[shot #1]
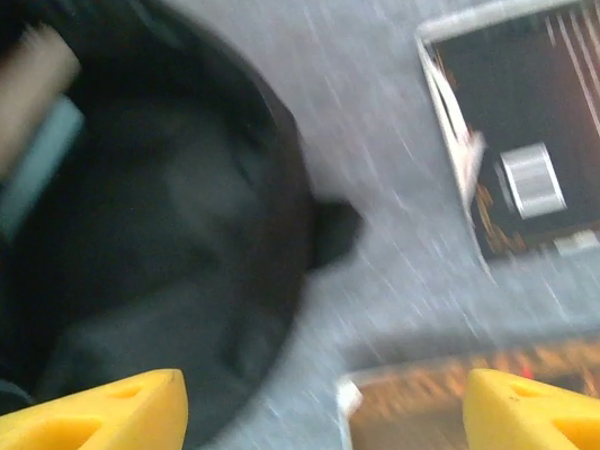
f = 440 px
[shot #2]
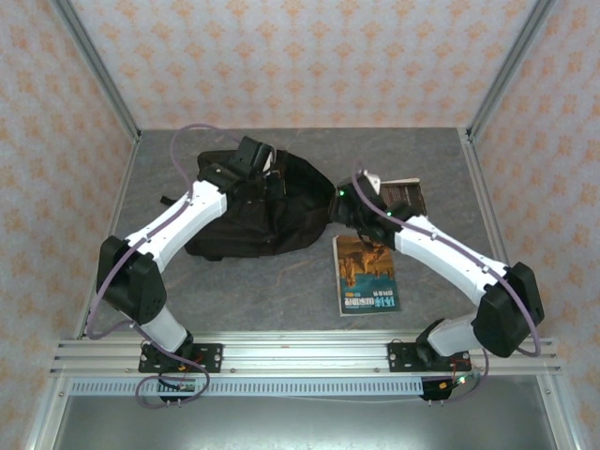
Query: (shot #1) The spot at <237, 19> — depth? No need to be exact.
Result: 13 in
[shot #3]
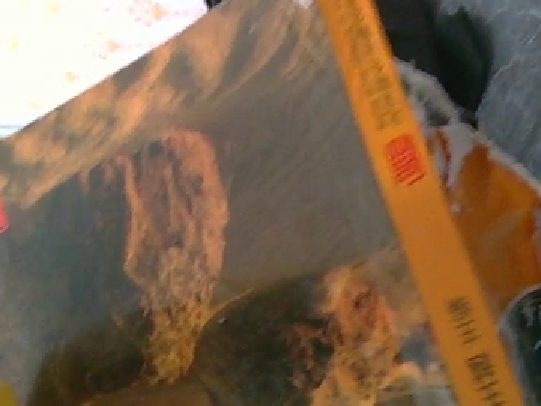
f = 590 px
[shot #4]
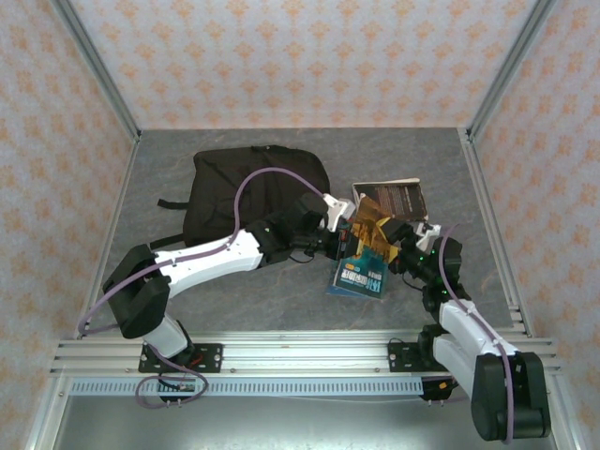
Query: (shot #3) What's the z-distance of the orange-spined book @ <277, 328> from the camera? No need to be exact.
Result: 3 in
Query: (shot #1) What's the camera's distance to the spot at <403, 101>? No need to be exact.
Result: 11 in
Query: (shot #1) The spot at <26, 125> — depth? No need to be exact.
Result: 10 in
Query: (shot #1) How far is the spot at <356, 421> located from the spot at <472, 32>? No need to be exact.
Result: 9 in
